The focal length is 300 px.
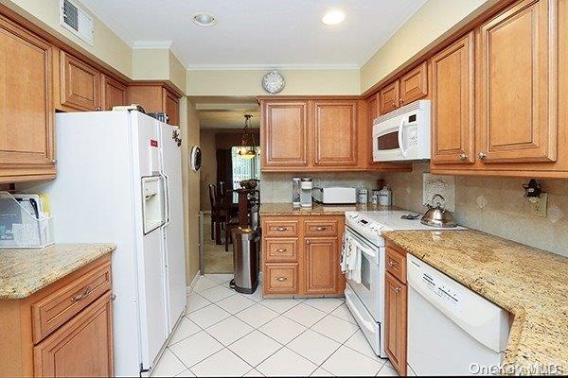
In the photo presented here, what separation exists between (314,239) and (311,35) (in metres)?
1.79

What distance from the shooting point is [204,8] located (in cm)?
197

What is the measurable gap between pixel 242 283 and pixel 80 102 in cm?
217

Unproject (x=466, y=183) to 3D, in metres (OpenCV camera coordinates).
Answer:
(1.28, -0.04, 2.09)

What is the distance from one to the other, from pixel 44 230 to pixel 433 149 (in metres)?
2.39

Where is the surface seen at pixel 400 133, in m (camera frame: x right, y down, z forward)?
(0.85, -0.40, 2.16)

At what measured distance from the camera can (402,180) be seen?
3.07m

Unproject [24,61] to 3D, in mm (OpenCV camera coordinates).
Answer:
(-1323, -648, 1519)

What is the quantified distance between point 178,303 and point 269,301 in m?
0.88

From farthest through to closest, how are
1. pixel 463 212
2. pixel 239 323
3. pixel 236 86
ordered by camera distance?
pixel 236 86 > pixel 239 323 > pixel 463 212

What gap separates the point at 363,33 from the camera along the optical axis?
7.79 feet

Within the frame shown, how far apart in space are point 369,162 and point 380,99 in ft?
2.12

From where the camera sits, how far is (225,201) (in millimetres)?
5426

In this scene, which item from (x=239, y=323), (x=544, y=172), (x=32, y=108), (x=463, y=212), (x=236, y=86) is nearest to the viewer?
(x=544, y=172)

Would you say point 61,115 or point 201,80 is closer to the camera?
point 61,115

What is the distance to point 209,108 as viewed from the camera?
361 cm

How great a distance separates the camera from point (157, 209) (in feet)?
6.72

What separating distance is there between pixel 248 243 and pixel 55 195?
1771 mm

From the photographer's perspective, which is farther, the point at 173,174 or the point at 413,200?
the point at 413,200

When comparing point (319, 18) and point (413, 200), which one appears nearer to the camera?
point (319, 18)

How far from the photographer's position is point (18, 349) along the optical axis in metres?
1.13

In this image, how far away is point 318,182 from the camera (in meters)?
3.52

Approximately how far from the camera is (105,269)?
5.47ft
